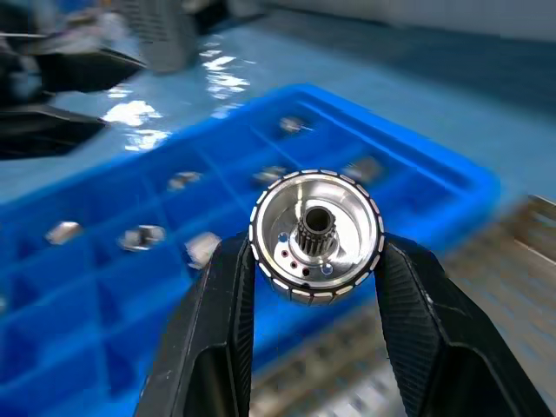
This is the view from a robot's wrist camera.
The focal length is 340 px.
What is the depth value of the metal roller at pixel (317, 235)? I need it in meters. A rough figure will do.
0.08
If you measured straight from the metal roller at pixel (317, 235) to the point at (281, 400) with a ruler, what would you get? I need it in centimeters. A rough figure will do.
12
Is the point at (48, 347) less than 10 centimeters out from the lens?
no
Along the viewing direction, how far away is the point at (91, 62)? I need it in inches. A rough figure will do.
8
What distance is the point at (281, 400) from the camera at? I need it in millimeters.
167
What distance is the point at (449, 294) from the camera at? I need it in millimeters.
67
